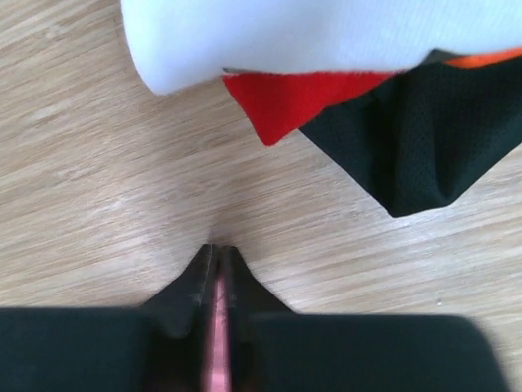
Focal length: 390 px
Would taping a card over the left half of the image leave the black tee at (412, 138) mostly uncovered?
yes

Would a leftward sideways sweep of the gripper, in the camera's view, be the direction that could clip the black tee at (412, 138)?
no

Someone ordered these by distance from the lens, farthest first: the white tee at (323, 20), then the black tee at (412, 138). Is that wrong or correct?
wrong

Would the camera flash's light be weaker by the time it reached the white tee at (323, 20) than at the red tee at (303, 95)?
no

